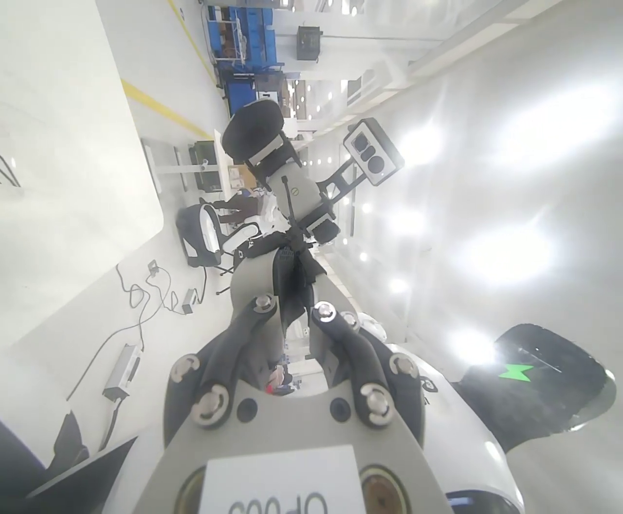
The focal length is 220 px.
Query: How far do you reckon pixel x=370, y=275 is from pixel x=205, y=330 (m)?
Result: approx 4.776 m
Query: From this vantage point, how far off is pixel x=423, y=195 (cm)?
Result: Roughly 459.8 cm from the viewpoint.
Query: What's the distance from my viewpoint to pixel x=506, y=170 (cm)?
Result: Roughly 329.6 cm.
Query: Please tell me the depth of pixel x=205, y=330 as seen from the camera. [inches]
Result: The depth is 111.6 in.
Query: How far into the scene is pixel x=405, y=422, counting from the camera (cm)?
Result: I'd estimate 6.2 cm.
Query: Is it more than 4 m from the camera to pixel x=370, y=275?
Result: yep
